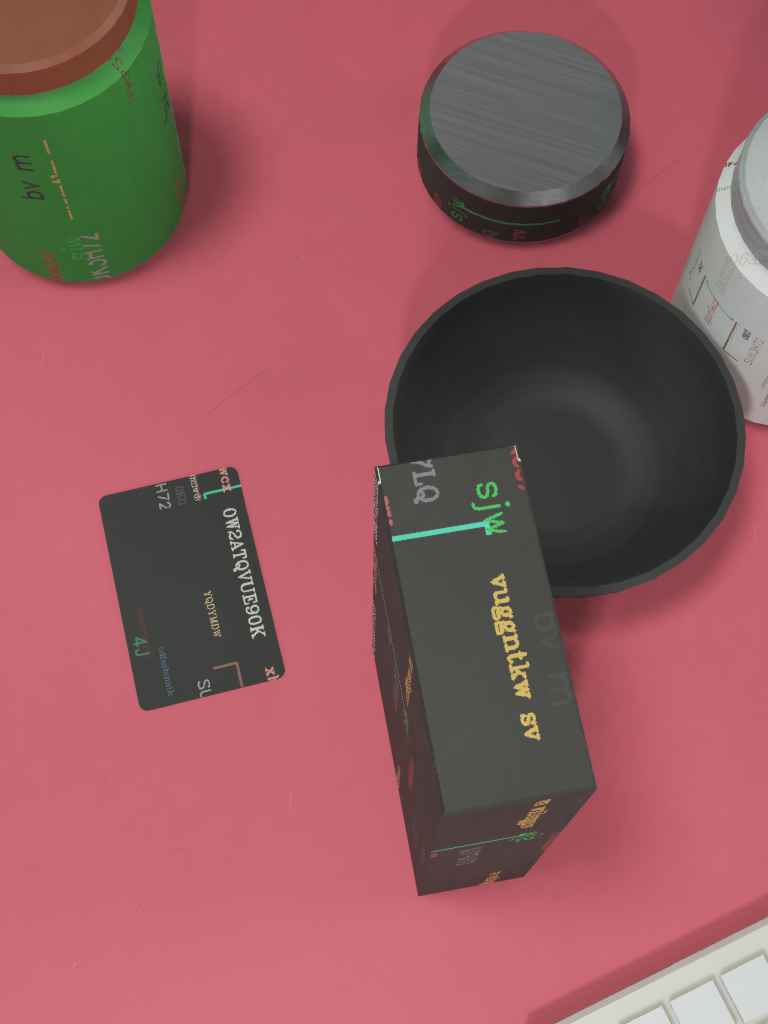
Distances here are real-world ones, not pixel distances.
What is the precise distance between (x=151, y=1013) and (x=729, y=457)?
0.277 metres

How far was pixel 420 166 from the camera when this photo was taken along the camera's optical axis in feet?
1.922

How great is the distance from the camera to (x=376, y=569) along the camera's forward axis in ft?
1.391

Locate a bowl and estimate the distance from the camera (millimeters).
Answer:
(580, 417), 552 millimeters

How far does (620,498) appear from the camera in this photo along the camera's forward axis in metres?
0.540

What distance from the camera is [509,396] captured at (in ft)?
1.818

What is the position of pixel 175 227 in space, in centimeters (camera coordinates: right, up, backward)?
(-8.5, 11.6, -57.7)

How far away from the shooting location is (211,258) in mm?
581

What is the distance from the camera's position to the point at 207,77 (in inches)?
24.15

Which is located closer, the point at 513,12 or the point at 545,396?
the point at 545,396

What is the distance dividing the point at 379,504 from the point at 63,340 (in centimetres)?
24.4

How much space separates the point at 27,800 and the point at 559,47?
0.360m

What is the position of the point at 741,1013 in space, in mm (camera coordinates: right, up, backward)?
(116, -163, -461)

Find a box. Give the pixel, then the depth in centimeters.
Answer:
[472, 670], 34.4 centimeters

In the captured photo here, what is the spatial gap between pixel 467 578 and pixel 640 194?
0.974 ft

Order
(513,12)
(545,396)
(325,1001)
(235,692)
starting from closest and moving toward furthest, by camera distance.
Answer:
(325,1001)
(235,692)
(545,396)
(513,12)

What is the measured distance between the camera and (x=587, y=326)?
545 millimetres

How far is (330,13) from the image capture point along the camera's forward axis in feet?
2.056

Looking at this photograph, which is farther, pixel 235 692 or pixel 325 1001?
pixel 235 692
